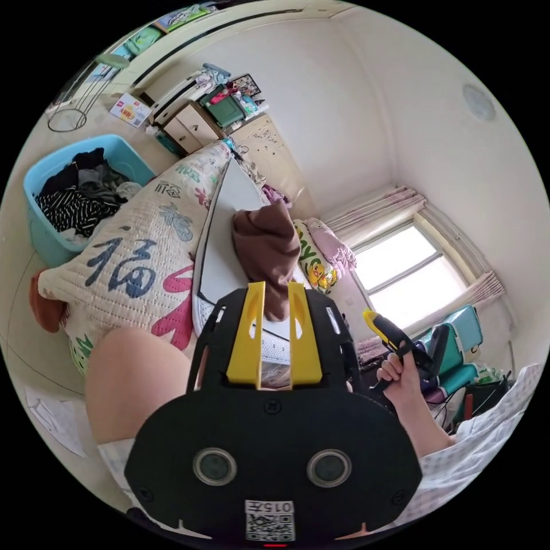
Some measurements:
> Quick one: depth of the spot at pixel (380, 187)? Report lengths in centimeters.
The depth is 248.7cm.
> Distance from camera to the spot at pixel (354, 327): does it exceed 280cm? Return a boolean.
False
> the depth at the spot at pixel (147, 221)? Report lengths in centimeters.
Approximately 21.4cm.
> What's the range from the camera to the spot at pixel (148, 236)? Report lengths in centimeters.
The camera is 20.3cm from the spot at pixel (148, 236).
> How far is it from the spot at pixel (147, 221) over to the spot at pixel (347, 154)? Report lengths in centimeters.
Best guess: 294.1cm.
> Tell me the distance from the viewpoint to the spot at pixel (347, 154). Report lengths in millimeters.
The depth is 1979mm.
